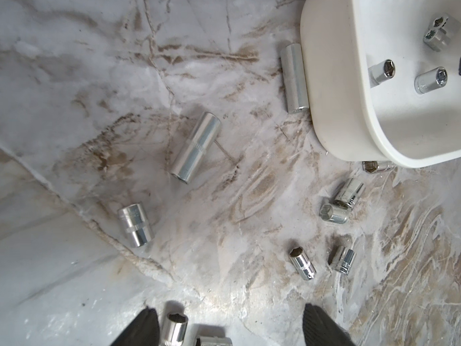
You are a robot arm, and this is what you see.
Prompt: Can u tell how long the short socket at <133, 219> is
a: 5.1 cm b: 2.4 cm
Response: b

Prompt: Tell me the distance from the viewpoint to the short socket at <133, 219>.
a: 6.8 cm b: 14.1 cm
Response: b

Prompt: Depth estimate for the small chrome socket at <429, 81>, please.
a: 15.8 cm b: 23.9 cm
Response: b

